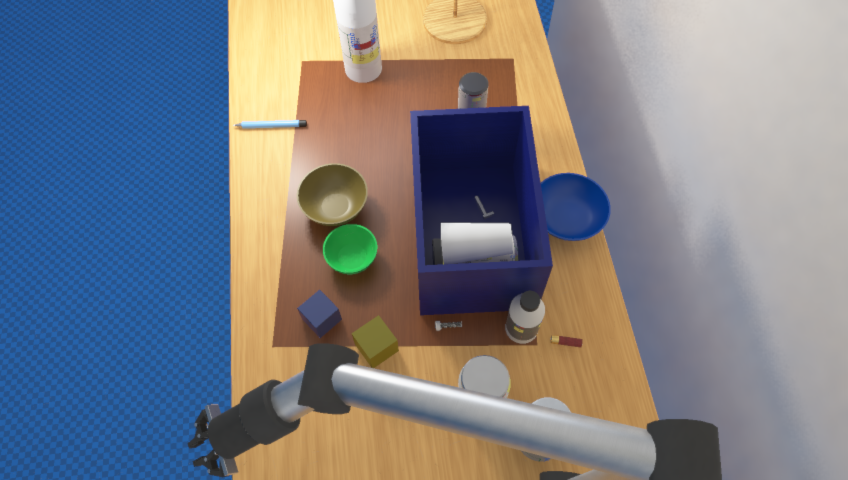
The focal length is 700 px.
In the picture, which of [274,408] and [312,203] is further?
[312,203]

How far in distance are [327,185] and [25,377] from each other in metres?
1.257

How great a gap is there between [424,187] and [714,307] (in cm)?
58.7

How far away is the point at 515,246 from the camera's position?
1.145 metres

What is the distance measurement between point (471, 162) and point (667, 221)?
1.550 feet

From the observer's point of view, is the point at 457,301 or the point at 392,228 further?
the point at 392,228

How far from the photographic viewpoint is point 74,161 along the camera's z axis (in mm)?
2302

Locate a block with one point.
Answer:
(319, 313)

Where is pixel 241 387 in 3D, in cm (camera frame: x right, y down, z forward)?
(-29.5, 23.8, 112.3)

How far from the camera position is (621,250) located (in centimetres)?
178.0

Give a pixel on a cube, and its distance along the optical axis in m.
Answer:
[375,342], 1.100 m

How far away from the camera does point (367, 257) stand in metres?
1.222

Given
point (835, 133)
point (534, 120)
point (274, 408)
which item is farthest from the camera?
point (534, 120)

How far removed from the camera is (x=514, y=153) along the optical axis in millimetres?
1272

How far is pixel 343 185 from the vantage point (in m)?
1.287

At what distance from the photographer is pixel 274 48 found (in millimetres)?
1463

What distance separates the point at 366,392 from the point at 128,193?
5.711 feet

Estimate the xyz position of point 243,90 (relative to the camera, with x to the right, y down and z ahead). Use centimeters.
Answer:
(-36.6, -30.3, 141.1)

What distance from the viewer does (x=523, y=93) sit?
1398 mm
